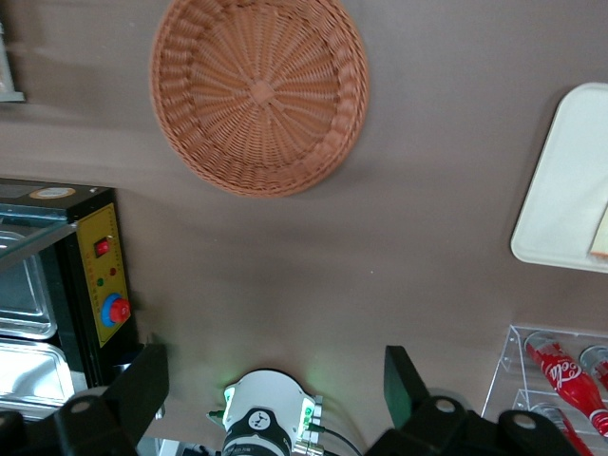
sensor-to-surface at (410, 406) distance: 4.5 inches
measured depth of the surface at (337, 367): 28.4 inches
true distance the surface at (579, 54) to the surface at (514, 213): 8.8 inches
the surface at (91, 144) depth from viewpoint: 23.5 inches
